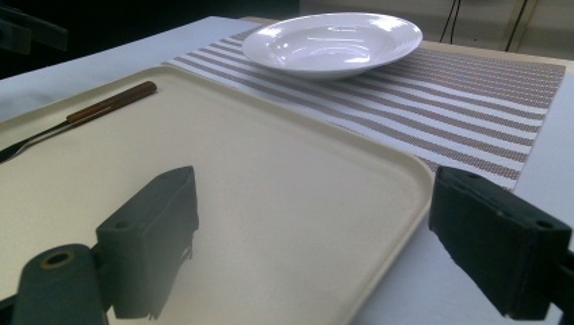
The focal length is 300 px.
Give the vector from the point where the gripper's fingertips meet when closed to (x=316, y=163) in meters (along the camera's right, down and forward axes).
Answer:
(0.013, -0.006, 0.108)

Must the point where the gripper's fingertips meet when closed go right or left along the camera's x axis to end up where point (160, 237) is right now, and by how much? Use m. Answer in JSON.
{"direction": "left", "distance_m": 0.039}

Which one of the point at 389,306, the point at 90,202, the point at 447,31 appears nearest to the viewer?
the point at 389,306

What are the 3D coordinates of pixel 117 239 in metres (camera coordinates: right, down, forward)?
(-0.036, 0.016, 0.062)

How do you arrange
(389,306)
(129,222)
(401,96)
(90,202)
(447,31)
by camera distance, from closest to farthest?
(129,222), (389,306), (90,202), (401,96), (447,31)

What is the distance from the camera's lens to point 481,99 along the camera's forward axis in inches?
10.85

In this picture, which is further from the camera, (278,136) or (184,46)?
(184,46)

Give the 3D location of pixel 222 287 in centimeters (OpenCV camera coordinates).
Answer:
(-3.3, 6.4, 15.0)

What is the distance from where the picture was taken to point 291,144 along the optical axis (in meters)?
0.242

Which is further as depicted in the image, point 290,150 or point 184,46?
point 184,46

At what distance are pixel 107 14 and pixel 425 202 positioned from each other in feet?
2.862

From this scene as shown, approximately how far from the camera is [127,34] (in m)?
0.788

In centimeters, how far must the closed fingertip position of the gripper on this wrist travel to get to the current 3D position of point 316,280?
6.5

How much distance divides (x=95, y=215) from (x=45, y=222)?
0.112 ft

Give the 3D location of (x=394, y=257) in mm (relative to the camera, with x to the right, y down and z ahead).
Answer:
(53, 47, 145)

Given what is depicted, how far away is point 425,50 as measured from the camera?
15.06 inches

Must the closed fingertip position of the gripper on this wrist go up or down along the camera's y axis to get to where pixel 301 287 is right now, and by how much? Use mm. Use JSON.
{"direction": "down", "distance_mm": 56}

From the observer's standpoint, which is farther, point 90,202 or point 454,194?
point 90,202

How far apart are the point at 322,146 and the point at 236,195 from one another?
7.9 centimetres

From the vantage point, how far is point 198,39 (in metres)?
0.517

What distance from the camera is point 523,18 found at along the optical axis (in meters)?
1.138

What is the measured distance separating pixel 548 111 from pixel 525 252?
0.263 metres

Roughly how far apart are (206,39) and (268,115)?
12.31 inches

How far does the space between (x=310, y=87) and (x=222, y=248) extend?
215 mm

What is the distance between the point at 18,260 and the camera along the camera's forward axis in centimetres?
17.7

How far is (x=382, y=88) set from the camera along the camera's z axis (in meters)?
0.310

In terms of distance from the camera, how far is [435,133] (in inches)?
9.47
